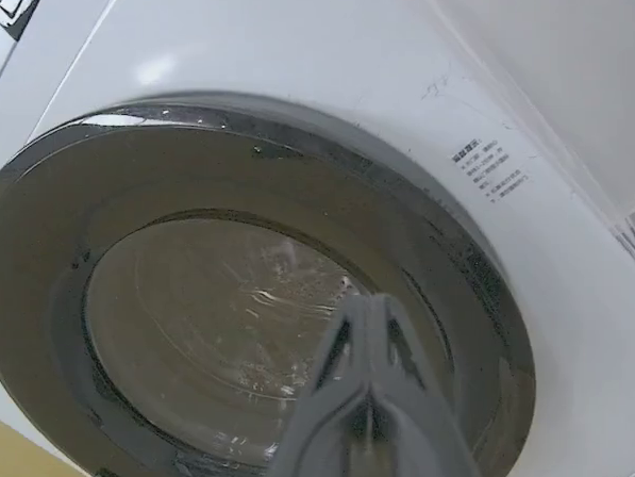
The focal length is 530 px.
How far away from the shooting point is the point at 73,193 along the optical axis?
40.0 cm

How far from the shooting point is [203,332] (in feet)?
1.787

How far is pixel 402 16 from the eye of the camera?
1.053 feet

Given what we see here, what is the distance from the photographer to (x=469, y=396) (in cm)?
39.7

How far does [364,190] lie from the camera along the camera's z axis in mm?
338

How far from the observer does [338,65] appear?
1.125 feet

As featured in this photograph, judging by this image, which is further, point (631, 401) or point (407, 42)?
point (631, 401)

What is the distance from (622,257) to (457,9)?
525mm

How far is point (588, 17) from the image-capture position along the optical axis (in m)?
0.727

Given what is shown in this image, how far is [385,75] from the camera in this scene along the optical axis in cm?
33.9

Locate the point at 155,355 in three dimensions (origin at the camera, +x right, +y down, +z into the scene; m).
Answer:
(-0.168, 0.122, 0.554)

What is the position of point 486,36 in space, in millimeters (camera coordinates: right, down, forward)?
(248, -294, 770)

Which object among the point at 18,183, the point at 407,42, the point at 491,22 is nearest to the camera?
the point at 407,42

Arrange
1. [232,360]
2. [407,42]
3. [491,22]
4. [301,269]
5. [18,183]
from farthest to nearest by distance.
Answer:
[491,22], [232,360], [301,269], [18,183], [407,42]

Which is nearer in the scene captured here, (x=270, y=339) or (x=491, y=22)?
(x=270, y=339)

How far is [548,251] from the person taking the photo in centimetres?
37.0

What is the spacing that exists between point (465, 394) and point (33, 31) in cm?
41.1

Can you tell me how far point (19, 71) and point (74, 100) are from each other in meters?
0.046

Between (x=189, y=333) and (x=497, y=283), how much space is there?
33.0cm

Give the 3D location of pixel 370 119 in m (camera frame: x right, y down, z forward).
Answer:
(0.036, -0.079, 0.354)

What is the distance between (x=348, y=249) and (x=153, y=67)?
18.1 cm

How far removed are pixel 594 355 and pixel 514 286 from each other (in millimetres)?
96

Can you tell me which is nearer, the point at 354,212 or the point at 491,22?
the point at 354,212
